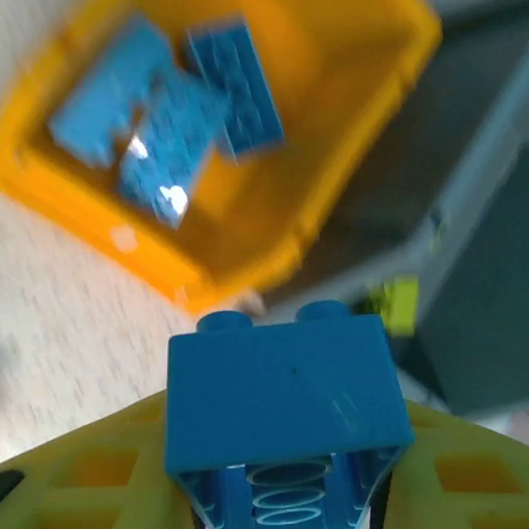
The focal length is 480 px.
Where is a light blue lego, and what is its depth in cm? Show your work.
Position in the image: (288, 425)
Endpoints: (167, 435), (406, 411)
Size in pixels = sqrt((406 - 167)^2 + (435 - 411)^2) = 240 px
Actual size ≈ 3.1 cm
Depth = focal length * actual size / size in pixels = 480 * 3.1 / 240 = 6.2 cm
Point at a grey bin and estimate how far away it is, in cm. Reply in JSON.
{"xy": [513, 187], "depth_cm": 35.8}
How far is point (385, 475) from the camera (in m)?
0.06
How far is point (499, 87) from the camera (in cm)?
20.3
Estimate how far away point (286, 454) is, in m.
0.06
